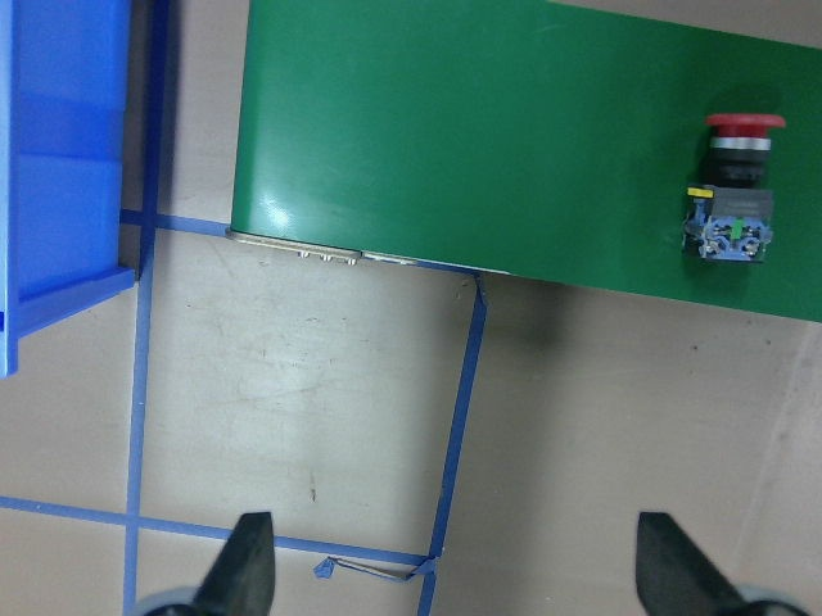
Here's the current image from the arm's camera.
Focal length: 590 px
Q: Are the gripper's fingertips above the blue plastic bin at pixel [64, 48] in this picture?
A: No.
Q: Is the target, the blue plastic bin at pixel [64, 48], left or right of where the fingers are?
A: I'd say left.
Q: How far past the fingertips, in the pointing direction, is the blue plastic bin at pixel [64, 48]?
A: Approx. 17.4 cm.
